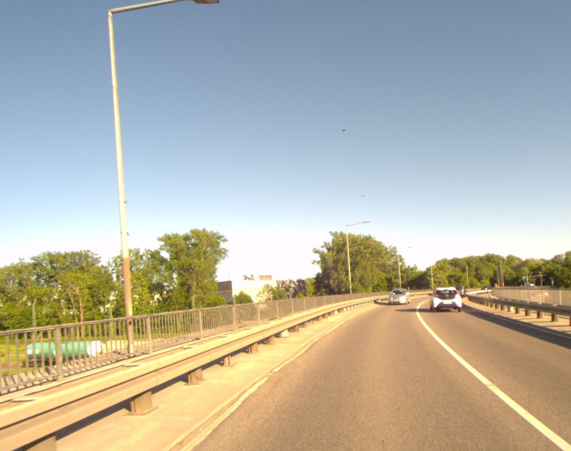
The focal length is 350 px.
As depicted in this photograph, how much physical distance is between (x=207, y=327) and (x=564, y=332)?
37.2ft

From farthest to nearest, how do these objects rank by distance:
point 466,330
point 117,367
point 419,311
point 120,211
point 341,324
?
1. point 419,311
2. point 341,324
3. point 466,330
4. point 120,211
5. point 117,367

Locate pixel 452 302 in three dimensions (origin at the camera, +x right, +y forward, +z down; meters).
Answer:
(9.15, 17.49, 3.99)

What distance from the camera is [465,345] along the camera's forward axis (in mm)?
8060

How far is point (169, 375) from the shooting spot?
181 inches

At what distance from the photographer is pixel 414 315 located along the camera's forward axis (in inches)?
679

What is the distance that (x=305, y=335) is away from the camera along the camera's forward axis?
11.8 metres

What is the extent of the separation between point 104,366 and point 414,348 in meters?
7.26

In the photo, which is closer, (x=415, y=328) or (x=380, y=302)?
(x=415, y=328)

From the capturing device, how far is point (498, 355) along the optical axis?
684 centimetres

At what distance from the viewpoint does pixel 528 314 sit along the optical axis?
12.9 meters

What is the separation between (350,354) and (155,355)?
5.25m

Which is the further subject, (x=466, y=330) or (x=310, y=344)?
(x=466, y=330)

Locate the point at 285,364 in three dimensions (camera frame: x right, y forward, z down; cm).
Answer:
(1, 764, 309)

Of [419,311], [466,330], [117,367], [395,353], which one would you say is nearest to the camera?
[395,353]

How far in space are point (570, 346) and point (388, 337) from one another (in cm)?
492

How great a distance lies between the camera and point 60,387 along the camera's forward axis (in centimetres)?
679

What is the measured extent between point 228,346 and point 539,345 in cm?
757

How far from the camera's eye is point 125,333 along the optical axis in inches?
339

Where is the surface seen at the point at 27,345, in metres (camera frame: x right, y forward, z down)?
(-4.08, 6.40, 1.99)

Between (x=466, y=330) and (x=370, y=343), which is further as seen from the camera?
(x=466, y=330)

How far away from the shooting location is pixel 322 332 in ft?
40.6

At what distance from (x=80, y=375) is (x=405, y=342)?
7440 mm
